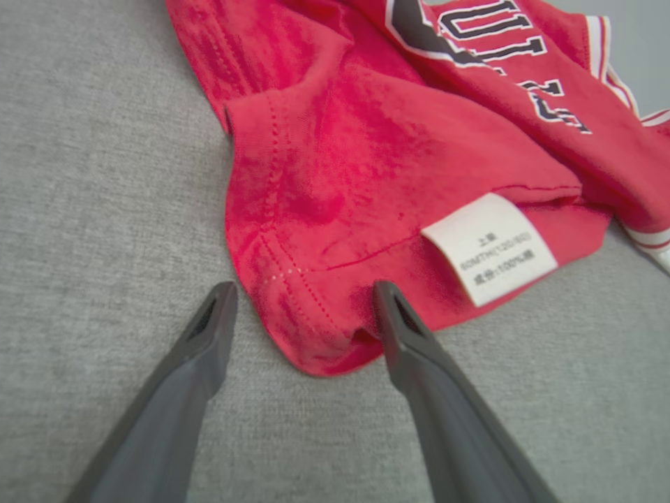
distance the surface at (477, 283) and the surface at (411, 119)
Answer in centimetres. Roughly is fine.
~7 cm.
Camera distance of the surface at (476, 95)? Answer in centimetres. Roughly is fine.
~17 cm.
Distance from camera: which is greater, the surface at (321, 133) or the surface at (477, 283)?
The surface at (321, 133).
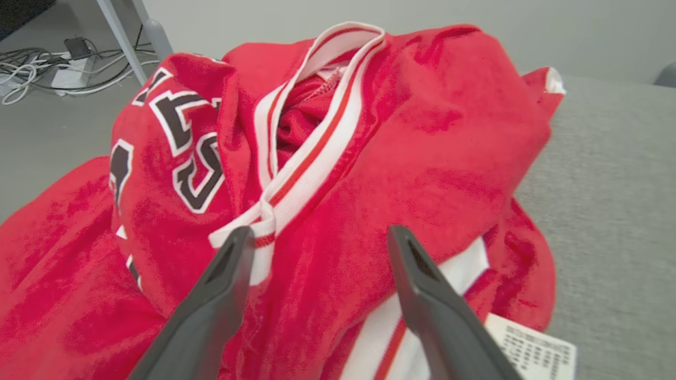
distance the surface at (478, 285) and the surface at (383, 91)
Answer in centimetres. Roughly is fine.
~10 cm.
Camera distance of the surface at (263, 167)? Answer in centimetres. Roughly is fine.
~15 cm.
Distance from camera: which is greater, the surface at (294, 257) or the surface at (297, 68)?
The surface at (297, 68).
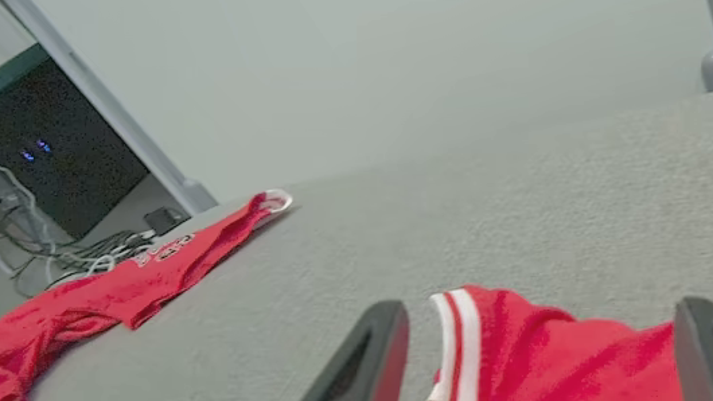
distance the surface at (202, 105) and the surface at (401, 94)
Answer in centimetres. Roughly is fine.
~38 cm.
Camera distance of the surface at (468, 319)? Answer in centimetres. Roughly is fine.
~23 cm.
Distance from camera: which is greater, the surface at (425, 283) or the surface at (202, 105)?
The surface at (202, 105).
